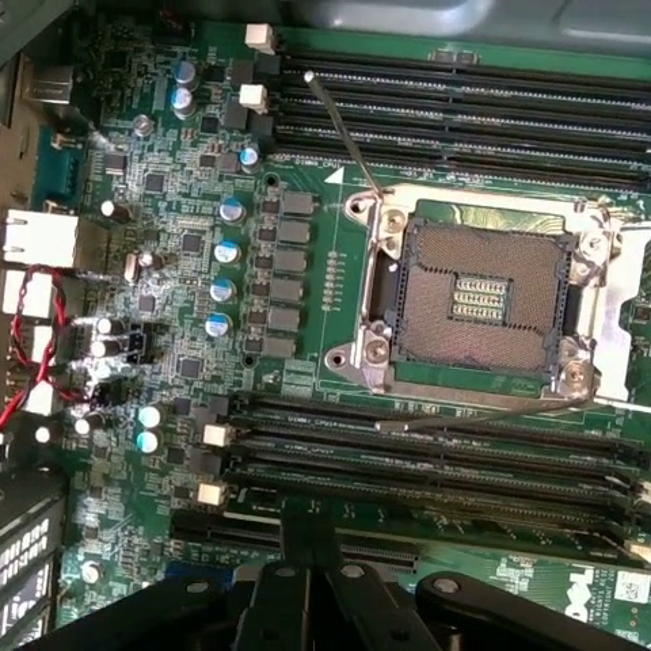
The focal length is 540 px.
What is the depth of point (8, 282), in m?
0.175
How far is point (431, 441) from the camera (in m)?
0.194
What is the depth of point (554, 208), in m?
0.189
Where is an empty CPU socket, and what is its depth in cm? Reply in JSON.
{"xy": [479, 297], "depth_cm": 19.1}
